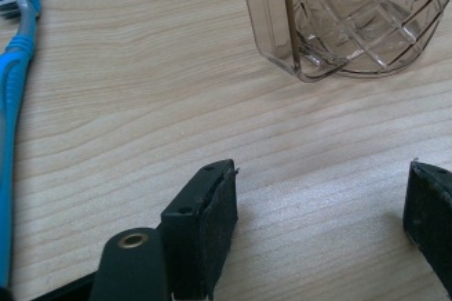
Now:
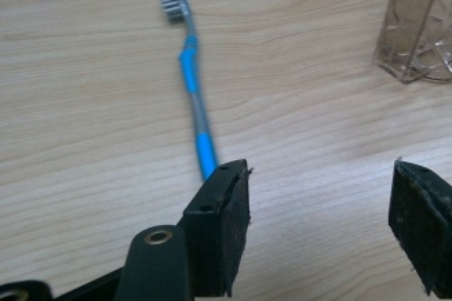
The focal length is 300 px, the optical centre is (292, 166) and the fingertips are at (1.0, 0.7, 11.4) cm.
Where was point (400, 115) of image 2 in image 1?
[312, 125]
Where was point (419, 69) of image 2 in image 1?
[332, 60]
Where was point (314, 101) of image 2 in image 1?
[186, 115]
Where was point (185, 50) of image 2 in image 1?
[4, 55]
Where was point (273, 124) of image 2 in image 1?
[119, 154]
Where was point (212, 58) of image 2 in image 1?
[57, 65]
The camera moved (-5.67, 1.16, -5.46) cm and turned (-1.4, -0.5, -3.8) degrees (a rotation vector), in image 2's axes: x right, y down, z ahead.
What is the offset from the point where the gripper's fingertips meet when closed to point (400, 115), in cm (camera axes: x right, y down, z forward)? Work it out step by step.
Same point in image 1: (312, 125)
Lens distortion: small
With the camera's turn undone = (312, 125) rotated by (1.4, 0.5, 3.8) degrees = (318, 119)
Shift in x = 318 - 400 = -82 px
Pixels from centre = 318 - 292 = 26 px
Depth = (focal length * move right - pixels from centre * move ahead) / shift = (300 * (-5.67) - 26 * (-5.46)) / (-82) = (-1701 - (-141.96)) / (-82) = -1559.04 / (-82) = 19.0 cm
Right of the camera = (x - centre x) * depth / focal length = (400 - 292) * 19.0 / 300 = 6.8 cm
Down from the camera = (y - centre y) * depth / focal length = (115 - 166) * 19.0 / 300 = -3.2 cm
Offset = (right, down, depth) - fingertips = (6.8, -3.2, 19.0) - (1.0, 0.7, 11.4) = (5.8, -3.9, 7.6) cm
Is that point where the fingertips would close? no
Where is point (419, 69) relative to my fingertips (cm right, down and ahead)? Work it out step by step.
Same point in image 1: (332, 60)
Lens distortion: small
With the camera's turn undone = (332, 60) rotated by (1.4, 0.5, 3.8) degrees = (342, 55)
Shift in x = 342 - 419 = -77 px
Pixels from centre = 342 - 292 = 50 px
Depth = (focal length * move right - pixels from centre * move ahead) / shift = (300 * (-5.67) - 50 * (-5.46)) / (-77) = (-1701 - (-273)) / (-77) = -1428 / (-77) = 18.5 cm
Right of the camera = (x - centre x) * depth / focal length = (419 - 292) * 18.5 / 300 = 7.8 cm
Down from the camera = (y - centre y) * depth / focal length = (69 - 166) * 18.5 / 300 = -6.0 cm
Offset = (right, down, depth) - fingertips = (7.8, -6.0, 18.5) - (1.0, 0.7, 11.4) = (6.8, -6.7, 7.1) cm
Is that point where the fingertips would close? no
